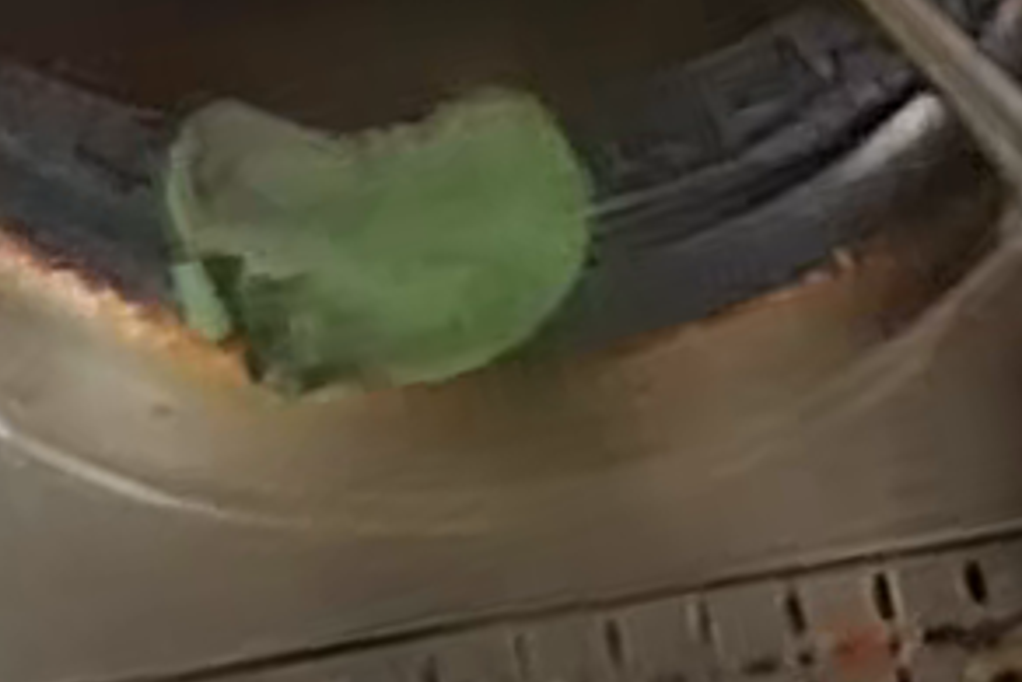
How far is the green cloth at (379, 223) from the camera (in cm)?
66.0
